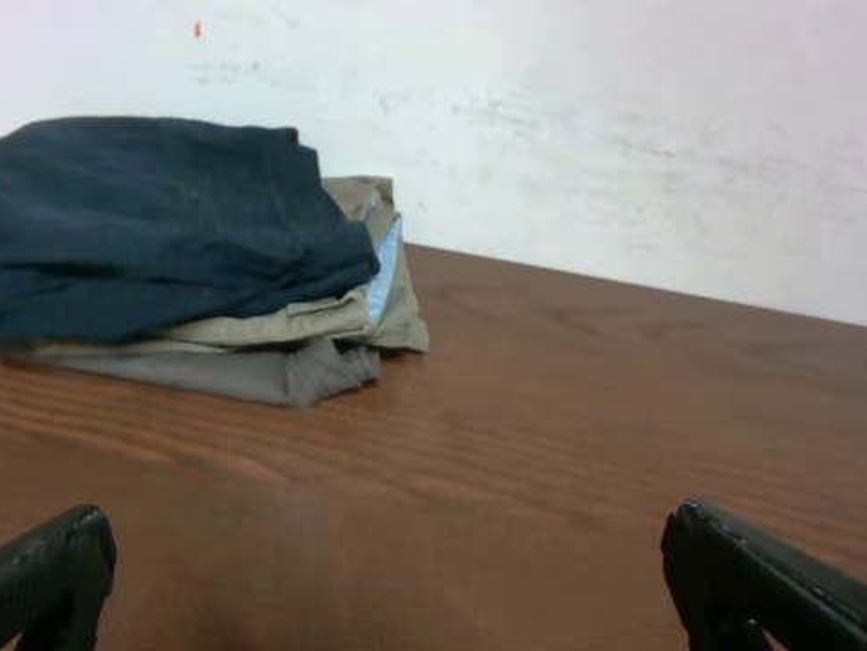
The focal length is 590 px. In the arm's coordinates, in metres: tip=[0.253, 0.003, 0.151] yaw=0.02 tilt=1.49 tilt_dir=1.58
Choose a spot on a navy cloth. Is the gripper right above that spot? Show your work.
Navy cloth: at (159, 223)
Spot straight below the gripper: below the picture
Error right in the picture ≈ -0.136 m
Error up in the picture ≈ 0.295 m
Picture right, in the arm's axes = (cos(yaw), sin(yaw)) = (cos(0.02), sin(0.02)) = (1.000, 0.020)
Picture up, in the arm's axes = (-sin(yaw), cos(yaw)) = (-0.020, 1.000)
Move = error right × picture right + error up × picture up = -0.136 × (1.000, 0.020) + 0.295 × (-0.020, 1.000) = (-0.142, 0.292) m
New position = tip + move = (0.253, 0.003) + (-0.142, 0.292) = (0.111, 0.295) m
Length of the move = √((-0.142)² + 0.292²) = 0.325 m
Lined up (within 0.02 m)? 0.325 ≥ 0.02, so no
